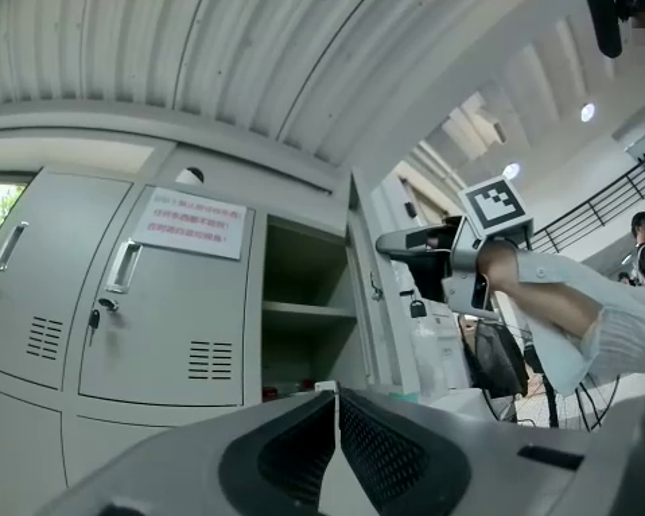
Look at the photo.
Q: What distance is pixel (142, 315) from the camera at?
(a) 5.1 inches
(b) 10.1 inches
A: b
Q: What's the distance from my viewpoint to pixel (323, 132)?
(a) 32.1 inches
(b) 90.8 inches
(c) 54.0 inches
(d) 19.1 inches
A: c
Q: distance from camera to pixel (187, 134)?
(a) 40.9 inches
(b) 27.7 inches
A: a
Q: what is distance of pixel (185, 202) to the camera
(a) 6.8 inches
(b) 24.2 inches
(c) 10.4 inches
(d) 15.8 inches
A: d
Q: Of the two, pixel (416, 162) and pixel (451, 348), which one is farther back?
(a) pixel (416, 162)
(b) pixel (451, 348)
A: a
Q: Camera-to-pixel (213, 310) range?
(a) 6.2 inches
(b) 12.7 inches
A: b
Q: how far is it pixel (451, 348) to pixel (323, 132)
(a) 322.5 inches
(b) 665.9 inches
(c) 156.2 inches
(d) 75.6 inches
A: d
